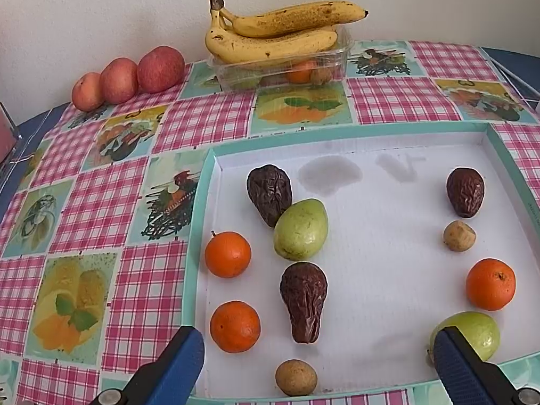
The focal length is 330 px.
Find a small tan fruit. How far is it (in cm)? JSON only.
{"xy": [295, 377], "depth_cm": 19.1}
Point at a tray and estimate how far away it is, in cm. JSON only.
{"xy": [393, 276], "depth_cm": 24.5}
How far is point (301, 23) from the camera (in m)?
0.36
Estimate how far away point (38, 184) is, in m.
0.35
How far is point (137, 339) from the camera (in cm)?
23.3
